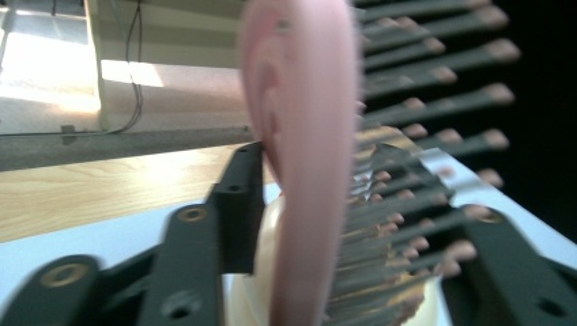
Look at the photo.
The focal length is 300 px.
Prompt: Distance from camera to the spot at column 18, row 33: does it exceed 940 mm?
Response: Yes

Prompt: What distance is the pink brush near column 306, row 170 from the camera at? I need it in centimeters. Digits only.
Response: 4.9

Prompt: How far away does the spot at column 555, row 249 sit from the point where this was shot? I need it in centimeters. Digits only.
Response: 36.6

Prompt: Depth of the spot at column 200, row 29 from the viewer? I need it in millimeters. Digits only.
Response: 1306

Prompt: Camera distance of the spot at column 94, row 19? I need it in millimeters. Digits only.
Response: 1099

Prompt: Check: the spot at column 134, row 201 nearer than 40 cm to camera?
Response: Yes

